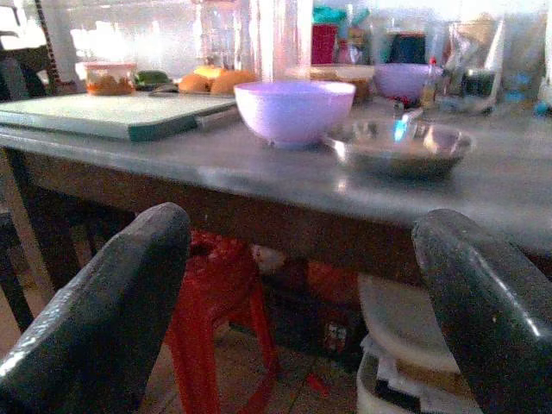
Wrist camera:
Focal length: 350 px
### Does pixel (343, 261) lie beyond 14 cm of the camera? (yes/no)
yes

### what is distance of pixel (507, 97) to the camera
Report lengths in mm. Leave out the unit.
720

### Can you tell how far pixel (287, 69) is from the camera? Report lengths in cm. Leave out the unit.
58.2

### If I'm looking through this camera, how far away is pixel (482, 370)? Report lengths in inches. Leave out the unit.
2.7

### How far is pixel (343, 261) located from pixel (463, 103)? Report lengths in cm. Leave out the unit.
47.5

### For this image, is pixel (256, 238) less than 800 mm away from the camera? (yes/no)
yes

